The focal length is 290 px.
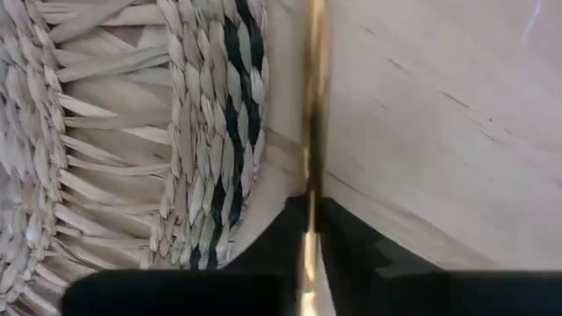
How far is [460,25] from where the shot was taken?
0.293 feet

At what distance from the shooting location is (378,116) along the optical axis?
0.10 m

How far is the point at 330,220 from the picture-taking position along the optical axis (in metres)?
0.08

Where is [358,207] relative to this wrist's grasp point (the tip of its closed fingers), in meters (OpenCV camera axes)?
(0.020, 0.000, 0.002)

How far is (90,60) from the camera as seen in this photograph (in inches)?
3.35

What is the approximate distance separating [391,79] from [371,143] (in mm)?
23

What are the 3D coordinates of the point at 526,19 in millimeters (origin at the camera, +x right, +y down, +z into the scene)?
(78, -44, 90)

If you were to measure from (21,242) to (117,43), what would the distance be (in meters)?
0.09

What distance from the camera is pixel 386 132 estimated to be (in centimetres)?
10.1

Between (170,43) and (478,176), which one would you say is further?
(478,176)

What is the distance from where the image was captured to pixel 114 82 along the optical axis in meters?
0.09

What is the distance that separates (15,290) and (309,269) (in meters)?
0.12

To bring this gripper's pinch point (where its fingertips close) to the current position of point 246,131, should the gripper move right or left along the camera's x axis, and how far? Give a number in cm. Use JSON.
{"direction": "left", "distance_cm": 2.2}

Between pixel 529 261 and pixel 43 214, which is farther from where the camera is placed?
pixel 529 261

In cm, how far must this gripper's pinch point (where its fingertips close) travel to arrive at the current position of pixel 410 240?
4.6

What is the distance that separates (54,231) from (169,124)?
0.06 meters

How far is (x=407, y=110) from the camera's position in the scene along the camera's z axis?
0.10 metres

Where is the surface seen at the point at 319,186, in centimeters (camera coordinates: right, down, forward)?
(1.4, 1.0, 10.7)

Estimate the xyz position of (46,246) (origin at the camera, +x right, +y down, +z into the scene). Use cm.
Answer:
(-9.0, 3.3, 10.7)

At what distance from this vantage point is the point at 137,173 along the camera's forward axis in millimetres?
98

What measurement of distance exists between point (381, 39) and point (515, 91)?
52 millimetres

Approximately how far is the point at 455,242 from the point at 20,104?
6.55 inches

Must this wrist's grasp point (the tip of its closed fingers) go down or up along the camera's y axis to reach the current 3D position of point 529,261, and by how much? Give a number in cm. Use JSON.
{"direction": "down", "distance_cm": 2.6}

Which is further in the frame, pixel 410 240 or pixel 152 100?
pixel 410 240

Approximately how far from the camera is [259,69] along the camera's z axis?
0.09 meters
